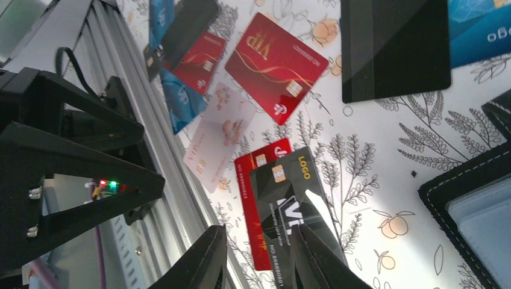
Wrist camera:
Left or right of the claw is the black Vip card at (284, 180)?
right
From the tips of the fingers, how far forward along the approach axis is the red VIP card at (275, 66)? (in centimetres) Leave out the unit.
12.8
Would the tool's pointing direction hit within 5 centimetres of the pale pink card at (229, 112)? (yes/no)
yes
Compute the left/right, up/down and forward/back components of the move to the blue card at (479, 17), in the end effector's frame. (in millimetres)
100 right; 75 up; 65 forward
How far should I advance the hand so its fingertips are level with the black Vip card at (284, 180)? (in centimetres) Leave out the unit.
8.0
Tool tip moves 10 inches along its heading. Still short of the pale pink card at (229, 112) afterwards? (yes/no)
no
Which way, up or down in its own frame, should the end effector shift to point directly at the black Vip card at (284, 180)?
down
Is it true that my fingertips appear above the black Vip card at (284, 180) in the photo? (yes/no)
no
